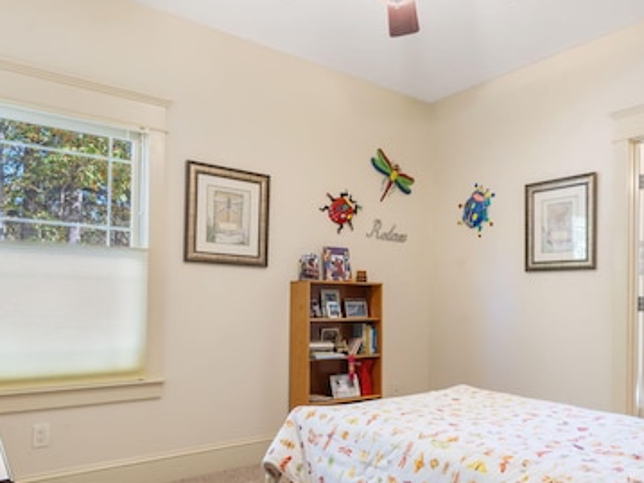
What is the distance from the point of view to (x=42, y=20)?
3132 millimetres

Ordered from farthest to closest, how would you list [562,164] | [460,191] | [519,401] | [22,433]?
[460,191]
[562,164]
[22,433]
[519,401]

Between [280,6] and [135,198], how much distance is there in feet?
4.49

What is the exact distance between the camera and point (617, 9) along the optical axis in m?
2.95

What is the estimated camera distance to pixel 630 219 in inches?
119

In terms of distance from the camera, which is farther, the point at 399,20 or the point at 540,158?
the point at 540,158

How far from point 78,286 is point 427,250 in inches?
100

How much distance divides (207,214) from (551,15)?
235cm

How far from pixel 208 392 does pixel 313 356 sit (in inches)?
26.9

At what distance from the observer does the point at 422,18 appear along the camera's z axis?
3.25 meters

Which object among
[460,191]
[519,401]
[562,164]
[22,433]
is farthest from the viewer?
[460,191]

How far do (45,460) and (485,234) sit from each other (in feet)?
10.1

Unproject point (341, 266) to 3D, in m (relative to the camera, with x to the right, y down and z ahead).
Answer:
(0.16, 0.19, 3.82)

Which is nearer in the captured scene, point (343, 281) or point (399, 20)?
point (399, 20)

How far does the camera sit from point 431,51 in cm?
364

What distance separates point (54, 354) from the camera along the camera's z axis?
3004mm

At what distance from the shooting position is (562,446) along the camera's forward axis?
1.56m

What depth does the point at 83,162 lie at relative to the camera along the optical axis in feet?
10.5

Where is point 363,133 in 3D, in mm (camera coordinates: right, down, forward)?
(343, -802, 4174)

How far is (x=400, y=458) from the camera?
1694 millimetres

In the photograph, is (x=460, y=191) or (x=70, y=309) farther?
(x=460, y=191)

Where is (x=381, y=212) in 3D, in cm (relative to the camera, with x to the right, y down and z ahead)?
(48, -21, 420)

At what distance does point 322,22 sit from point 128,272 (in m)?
1.85
